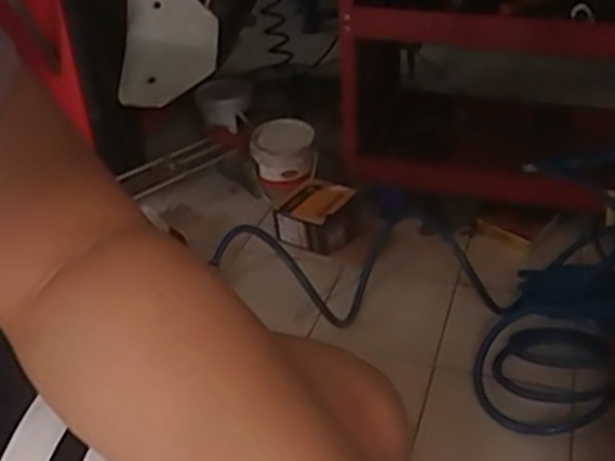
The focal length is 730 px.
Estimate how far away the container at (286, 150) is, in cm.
140.6
